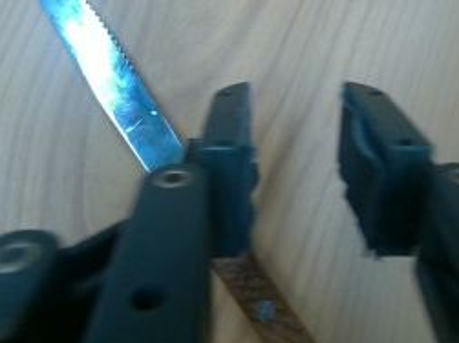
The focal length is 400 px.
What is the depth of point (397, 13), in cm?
15.1
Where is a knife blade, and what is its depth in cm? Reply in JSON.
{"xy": [119, 90], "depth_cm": 13.7}
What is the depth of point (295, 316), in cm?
14.3
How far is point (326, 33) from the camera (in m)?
0.148
